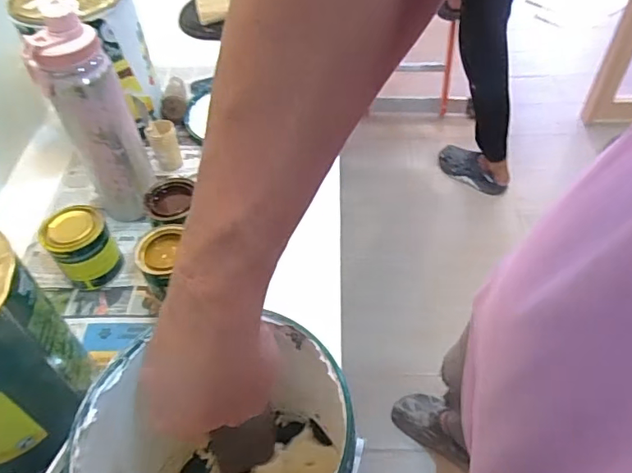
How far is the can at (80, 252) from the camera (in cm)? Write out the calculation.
Edge pixels: (57, 211), (111, 280)
True size ~ 10.7 cm
Size in the image = sqrt((111 - 57)**2 + (280 - 211)**2) = 88 px
Focal length ~ 520 px
Depth = focal length * true size / size in the image = 520 * 10.7 / 88 = 63.2 cm
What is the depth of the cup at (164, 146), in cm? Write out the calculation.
Edge pixels: (157, 119), (172, 173)
True size ~ 8.3 cm
Size in the image = sqrt((172 - 157)**2 + (173 - 119)**2) = 56 px
Depth = focal length * true size / size in the image = 520 * 8.3 / 56 = 77.1 cm
